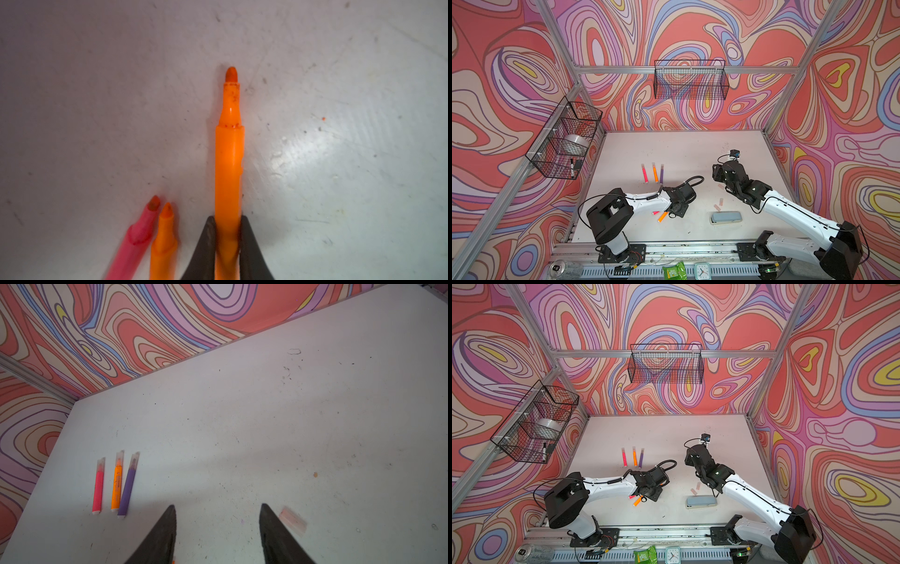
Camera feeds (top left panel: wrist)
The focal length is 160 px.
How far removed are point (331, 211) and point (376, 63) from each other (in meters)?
0.077

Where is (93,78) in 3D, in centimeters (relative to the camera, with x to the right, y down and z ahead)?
(-6.9, -2.9, 8.2)

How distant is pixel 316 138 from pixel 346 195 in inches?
1.48

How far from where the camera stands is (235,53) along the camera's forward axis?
7.8cm

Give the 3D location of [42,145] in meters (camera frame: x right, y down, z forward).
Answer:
(-0.105, 0.004, 0.090)

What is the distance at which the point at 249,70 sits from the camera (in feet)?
0.259

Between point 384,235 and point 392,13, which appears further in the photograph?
point 384,235

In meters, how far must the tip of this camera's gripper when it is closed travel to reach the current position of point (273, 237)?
0.032

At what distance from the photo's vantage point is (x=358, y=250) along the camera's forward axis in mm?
98

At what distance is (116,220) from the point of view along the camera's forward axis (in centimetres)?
9.9

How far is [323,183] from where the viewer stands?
90mm

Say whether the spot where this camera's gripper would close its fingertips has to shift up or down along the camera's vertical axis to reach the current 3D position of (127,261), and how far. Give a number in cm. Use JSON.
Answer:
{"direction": "down", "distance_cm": 1.8}

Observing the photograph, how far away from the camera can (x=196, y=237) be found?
0.332ft

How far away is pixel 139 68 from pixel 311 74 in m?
0.087

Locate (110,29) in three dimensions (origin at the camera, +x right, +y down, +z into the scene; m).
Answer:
(-0.057, -0.050, 0.077)

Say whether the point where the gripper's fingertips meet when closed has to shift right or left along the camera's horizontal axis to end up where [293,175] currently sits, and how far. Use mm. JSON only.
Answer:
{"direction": "right", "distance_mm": 40}

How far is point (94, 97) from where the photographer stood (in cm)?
8.4

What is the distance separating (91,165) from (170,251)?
66mm

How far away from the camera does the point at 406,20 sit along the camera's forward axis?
7.3 cm

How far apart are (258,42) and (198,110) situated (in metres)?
0.043

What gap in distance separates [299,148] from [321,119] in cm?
1.8

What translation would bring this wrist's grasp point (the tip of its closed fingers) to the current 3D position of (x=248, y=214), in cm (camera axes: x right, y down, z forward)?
(1.5, -0.6, 0.2)

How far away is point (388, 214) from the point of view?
9.3 cm
